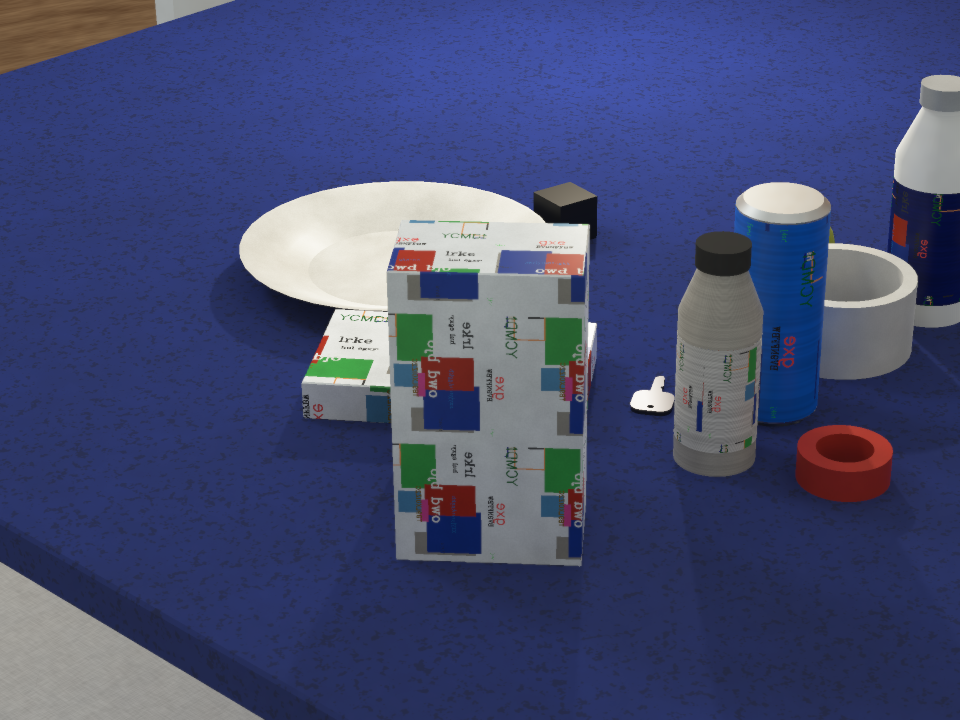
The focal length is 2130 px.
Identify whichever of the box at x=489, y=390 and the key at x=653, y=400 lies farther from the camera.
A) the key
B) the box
A
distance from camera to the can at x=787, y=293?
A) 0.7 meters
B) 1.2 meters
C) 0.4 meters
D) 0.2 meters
B
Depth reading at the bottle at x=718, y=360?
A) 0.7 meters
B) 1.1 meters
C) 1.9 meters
B
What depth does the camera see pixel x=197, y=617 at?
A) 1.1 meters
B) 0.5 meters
A
